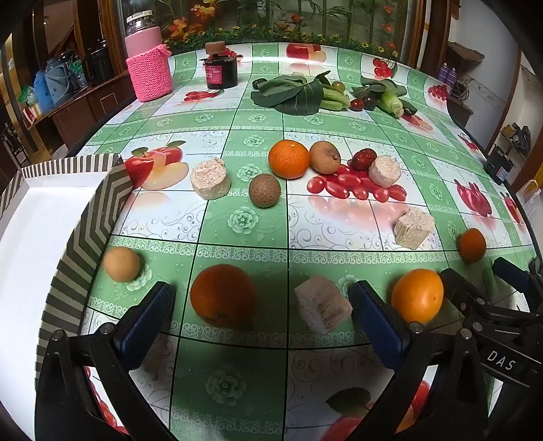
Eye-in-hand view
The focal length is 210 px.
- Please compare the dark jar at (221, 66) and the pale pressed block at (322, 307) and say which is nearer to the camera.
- The pale pressed block.
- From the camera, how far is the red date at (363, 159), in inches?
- Roughly 6.3 in.
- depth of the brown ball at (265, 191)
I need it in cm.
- Roughly 13.5 cm.
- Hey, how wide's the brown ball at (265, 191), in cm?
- Roughly 2.2 cm.
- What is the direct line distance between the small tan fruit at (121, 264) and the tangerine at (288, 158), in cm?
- Roughly 13.3 cm.
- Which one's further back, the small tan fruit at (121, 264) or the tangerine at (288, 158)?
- The tangerine.
